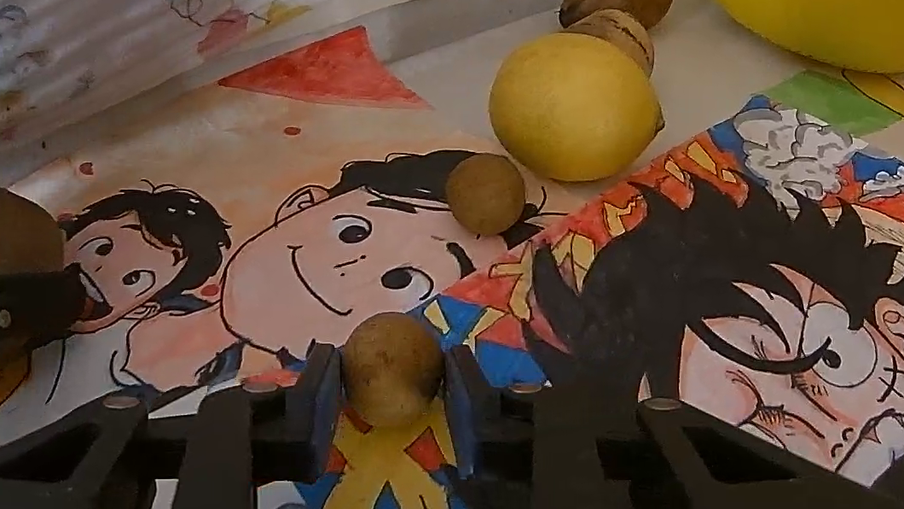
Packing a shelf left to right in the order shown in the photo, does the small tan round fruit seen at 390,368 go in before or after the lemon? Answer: Before.
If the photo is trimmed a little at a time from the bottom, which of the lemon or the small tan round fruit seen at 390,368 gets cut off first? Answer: The small tan round fruit.
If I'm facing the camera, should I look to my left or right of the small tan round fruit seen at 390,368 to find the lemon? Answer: Left.
